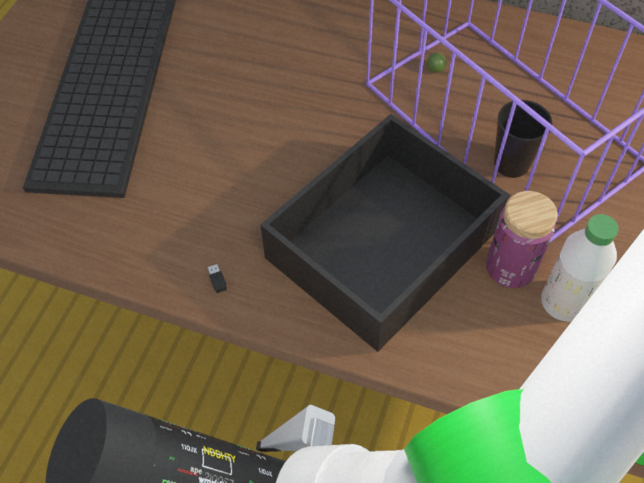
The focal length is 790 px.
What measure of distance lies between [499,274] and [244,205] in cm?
32.8

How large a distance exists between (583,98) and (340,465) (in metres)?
0.751

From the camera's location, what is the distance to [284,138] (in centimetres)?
106.3

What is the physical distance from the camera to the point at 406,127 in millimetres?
974

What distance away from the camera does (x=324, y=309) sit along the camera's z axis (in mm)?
923

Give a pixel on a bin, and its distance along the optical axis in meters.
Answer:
(383, 229), 0.979 meters

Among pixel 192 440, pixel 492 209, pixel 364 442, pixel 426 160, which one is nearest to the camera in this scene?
pixel 192 440

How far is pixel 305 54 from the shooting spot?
1147mm

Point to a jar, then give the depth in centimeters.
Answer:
[521, 238], 84.7 centimeters

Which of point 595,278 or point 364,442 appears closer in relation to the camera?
point 595,278

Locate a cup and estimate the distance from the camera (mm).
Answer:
(516, 147), 961 mm

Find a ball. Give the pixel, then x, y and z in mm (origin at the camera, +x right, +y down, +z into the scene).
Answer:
(436, 63), at (160, -249, 1102)

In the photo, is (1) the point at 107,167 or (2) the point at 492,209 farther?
(1) the point at 107,167

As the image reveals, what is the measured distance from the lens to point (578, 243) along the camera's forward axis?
815 mm

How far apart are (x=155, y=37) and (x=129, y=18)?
0.200 feet

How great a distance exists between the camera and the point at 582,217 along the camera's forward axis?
38.69 inches

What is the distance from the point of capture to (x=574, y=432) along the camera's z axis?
1.367 ft

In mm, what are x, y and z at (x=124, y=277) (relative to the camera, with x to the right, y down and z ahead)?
(-238, 43, 950)

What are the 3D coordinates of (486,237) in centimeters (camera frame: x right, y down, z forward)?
(20.0, -0.4, 95.8)

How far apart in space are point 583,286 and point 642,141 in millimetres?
315

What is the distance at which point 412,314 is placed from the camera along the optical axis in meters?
0.909
